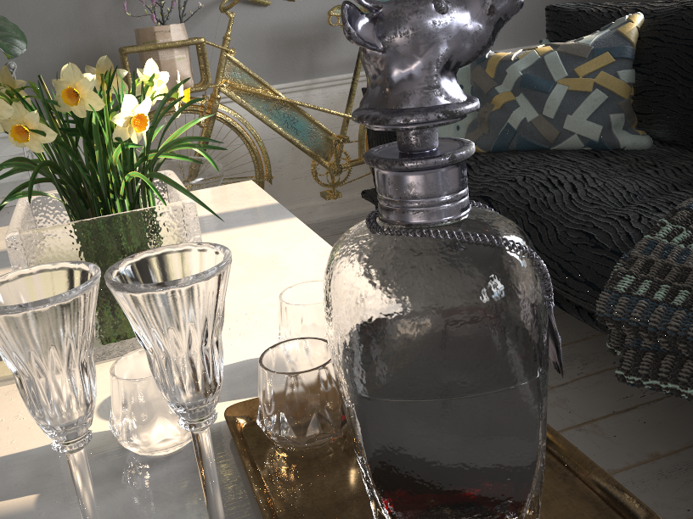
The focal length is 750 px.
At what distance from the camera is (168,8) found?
2.77 meters

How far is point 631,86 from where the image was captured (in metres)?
2.02

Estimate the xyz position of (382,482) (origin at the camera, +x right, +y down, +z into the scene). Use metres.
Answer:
(0.02, 0.14, 0.49)

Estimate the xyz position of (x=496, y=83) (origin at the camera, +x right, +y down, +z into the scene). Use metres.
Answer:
(0.43, -0.51, 2.16)

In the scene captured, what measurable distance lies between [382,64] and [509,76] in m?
1.78

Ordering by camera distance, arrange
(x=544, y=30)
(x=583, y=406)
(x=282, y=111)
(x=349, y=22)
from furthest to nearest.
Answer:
(x=544, y=30) → (x=282, y=111) → (x=583, y=406) → (x=349, y=22)

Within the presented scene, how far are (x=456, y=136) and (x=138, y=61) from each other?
1.27 meters

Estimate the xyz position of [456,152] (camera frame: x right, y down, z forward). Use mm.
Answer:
(66, -65, 452)

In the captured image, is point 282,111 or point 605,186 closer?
point 605,186

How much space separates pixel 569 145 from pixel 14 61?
6.37 feet

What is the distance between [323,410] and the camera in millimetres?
644

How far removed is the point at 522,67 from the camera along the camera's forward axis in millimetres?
2103

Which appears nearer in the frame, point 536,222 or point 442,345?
point 442,345

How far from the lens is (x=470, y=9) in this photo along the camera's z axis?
437mm

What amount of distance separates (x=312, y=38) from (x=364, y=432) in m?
2.70

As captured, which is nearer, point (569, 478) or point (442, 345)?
point (442, 345)

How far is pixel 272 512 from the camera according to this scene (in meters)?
0.58

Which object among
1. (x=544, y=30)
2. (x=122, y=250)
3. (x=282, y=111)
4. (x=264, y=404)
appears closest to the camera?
(x=264, y=404)

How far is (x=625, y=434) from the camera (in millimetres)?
1514

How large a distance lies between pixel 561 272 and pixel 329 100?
1733 millimetres

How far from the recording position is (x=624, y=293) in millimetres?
1327

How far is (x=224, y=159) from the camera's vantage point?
2996mm

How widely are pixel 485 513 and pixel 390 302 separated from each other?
161 mm
